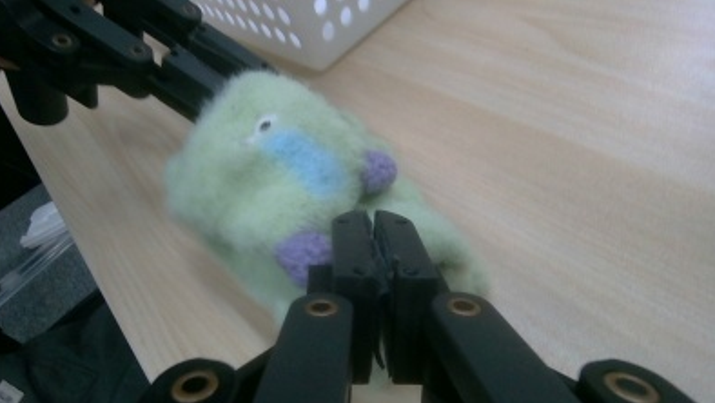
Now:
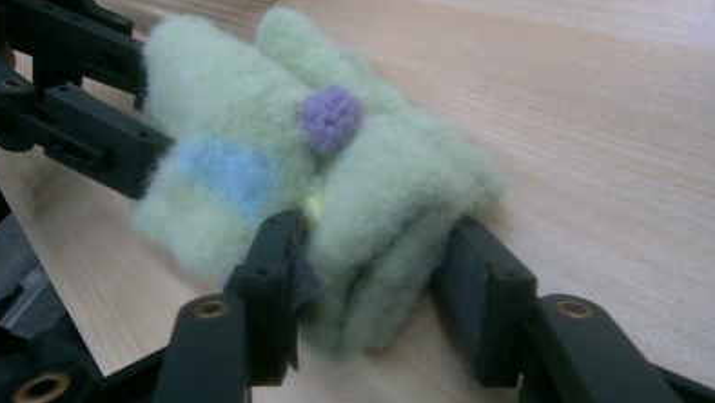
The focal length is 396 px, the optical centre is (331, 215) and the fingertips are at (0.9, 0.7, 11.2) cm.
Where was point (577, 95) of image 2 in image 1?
[570, 194]
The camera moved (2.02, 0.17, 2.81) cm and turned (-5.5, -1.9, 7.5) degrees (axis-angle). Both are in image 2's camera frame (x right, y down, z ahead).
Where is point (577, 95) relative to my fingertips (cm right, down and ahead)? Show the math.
In image 1: (570, 194)
Lens distortion: small
Without the rotation = (570, 194) rotated by (5.5, 1.9, -7.5) degrees = (584, 122)
Disparity in y = 122 - 95 = 27 px
Pixels from centre = 122 - 215 = -93 px
Depth = (focal length * move down - pixels from centre * move ahead) / disparity = (396 * 0.17 - (-93) * 2.81) / 27 = (67.32 - (-261.33)) / 27 = 328.65 / 27 = 12.2 cm
Right of the camera = (x - centre x) * depth / focal length = (577 - 331) * 12.2 / 396 = 7.6 cm
Down from the camera = (y - centre y) * depth / focal length = (95 - 215) * 12.2 / 396 = -3.7 cm
Offset = (right, down, depth) - fingertips = (7.6, -3.7, 12.2) - (0.9, 0.7, 11.2) = (6.7, -4.4, 1.0) cm
Between the fingers? no
